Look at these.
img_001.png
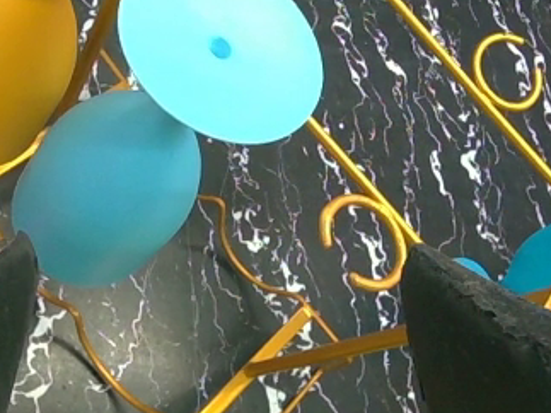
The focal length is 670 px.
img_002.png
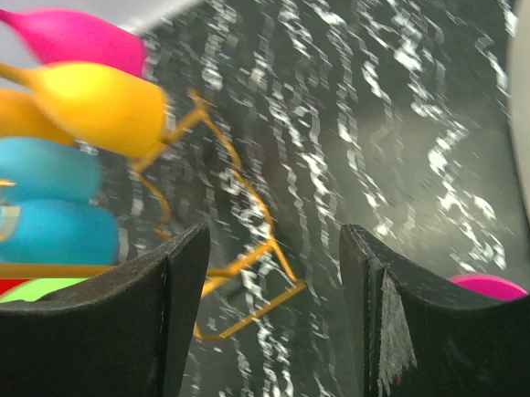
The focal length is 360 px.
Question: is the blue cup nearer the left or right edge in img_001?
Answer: left

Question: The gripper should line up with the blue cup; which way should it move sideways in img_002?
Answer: left

